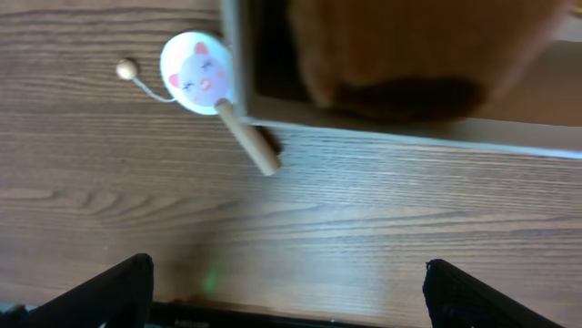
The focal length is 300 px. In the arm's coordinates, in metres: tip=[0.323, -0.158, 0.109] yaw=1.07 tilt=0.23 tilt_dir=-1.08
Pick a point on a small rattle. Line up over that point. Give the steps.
Small rattle: at (196, 74)
Spot straight below the gripper: (315, 107)
Gap right in the picture ≈ -0.071 m
Gap up in the picture ≈ 0.021 m
Picture right, in the arm's axes = (cos(yaw), sin(yaw)) = (cos(1.07), sin(1.07)) = (0.480, 0.877)
Picture up, in the arm's axes = (-sin(yaw), cos(yaw)) = (-0.877, 0.480)
Move = gap right * picture right + gap up * picture up = -0.071 * (0.480, 0.877) + 0.021 * (-0.877, 0.480) = (-0.052, -0.052) m
Goal = tip + move = (0.323, -0.158) + (-0.052, -0.052) = (0.271, -0.210) m
Distance to move = sqrt((-0.052)^2 + (-0.052)^2) = 0.074 m
Lined up before the move (within 0.02 m)? 0.074 >= 0.02, so no
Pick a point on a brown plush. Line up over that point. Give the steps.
Brown plush: at (409, 55)
Spot straight below the gripper: (315, 107)
Gap right in the picture ≈ 0.024 m
Gap up in the picture ≈ 0.065 m
Picture right, in the arm's axes = (cos(yaw), sin(yaw)) = (cos(1.07), sin(1.07)) = (0.480, 0.877)
Picture up, in the arm's axes = (-sin(yaw), cos(yaw)) = (-0.877, 0.480)
Move = gap right * picture right + gap up * picture up = 0.024 * (0.480, 0.877) + 0.065 * (-0.877, 0.480) = (-0.045, 0.052) m
Goal = tip + move = (0.323, -0.158) + (-0.045, 0.052) = (0.278, -0.106) m
Distance to move = sqrt((-0.045)^2 + 0.052^2) = 0.069 m
Lined up before the move (within 0.02 m)? 0.069 >= 0.02, so no
